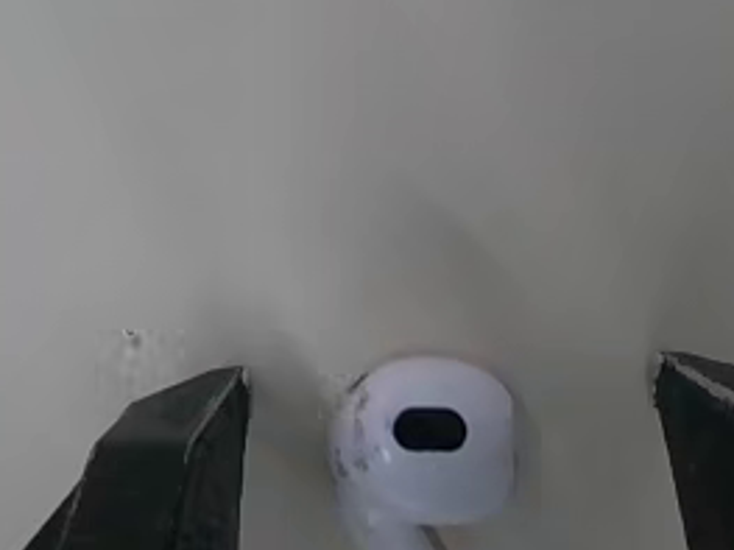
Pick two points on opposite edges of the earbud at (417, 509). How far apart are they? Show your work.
Physical span: about 1.5 cm
Opposite edges: (344, 509), (500, 509)
Apparent span = 500 - 344 = 156 px
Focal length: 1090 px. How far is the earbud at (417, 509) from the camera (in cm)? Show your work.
Distance = focal length * physical span / apparent span = 1090 * 1.5 / 156 = 10.5 cm
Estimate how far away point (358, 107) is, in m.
0.098
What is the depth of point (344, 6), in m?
0.096
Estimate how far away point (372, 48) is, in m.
0.097
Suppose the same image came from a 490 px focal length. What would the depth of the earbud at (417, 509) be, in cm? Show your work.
Distance = focal length * physical span / apparent span = 490 * 1.5 / 156 = 4.7 cm
